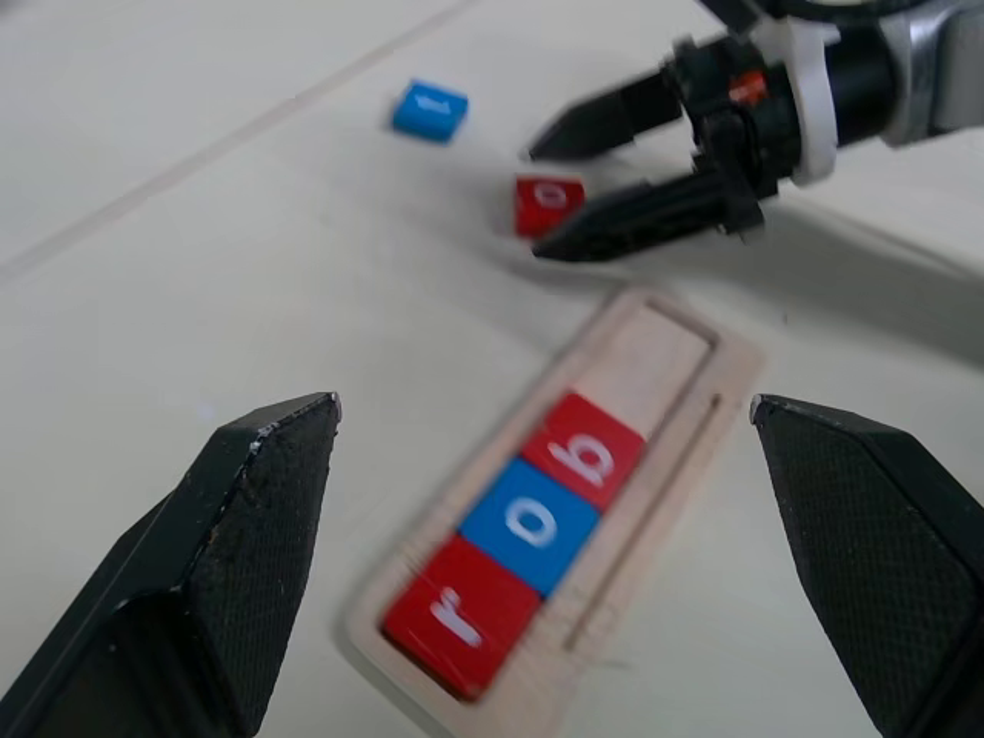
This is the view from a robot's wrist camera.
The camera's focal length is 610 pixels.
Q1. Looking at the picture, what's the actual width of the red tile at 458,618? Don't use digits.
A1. Three centimetres.

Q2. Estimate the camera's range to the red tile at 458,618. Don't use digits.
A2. Sixteen centimetres.

